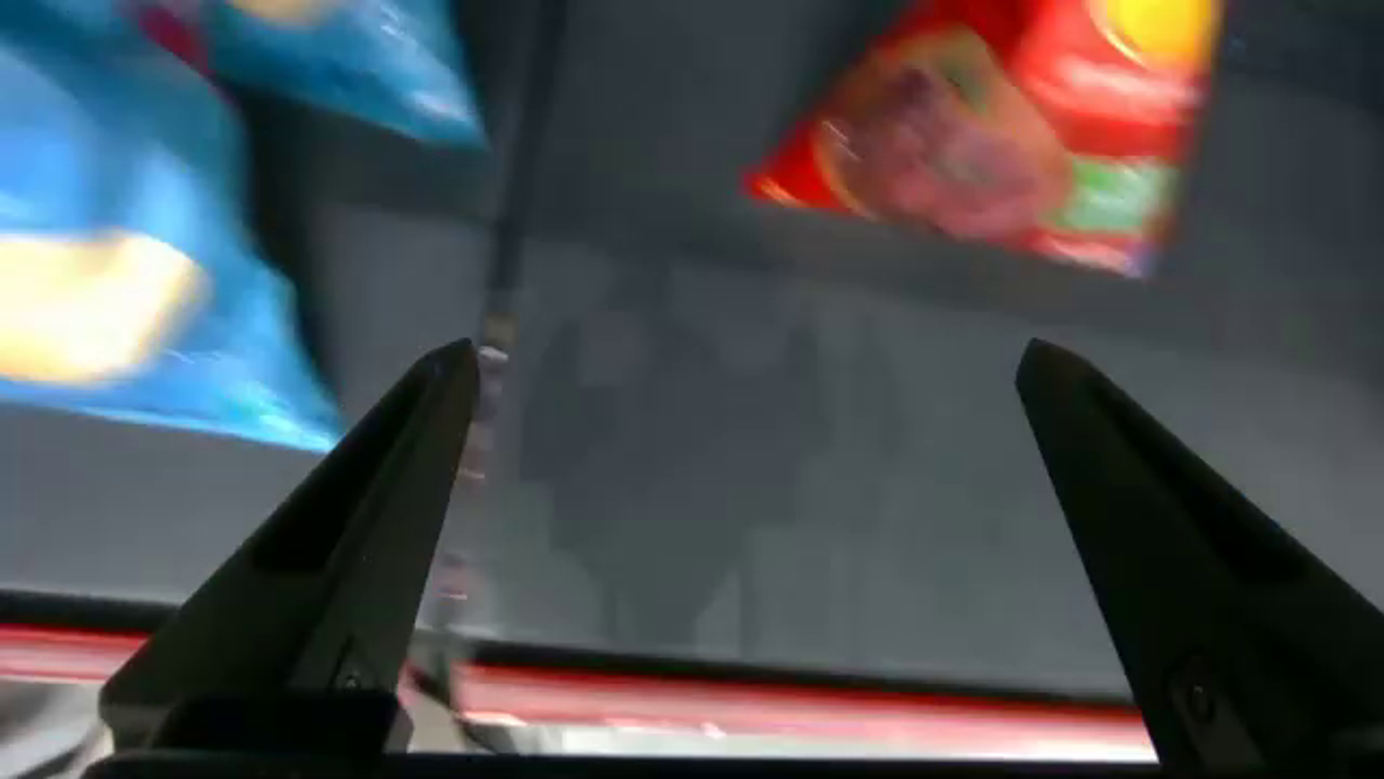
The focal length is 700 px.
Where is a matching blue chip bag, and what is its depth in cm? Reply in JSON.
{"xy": [145, 306], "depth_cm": 18.8}
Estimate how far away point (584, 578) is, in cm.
22.3
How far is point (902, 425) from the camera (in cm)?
26.0
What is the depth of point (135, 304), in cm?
18.7
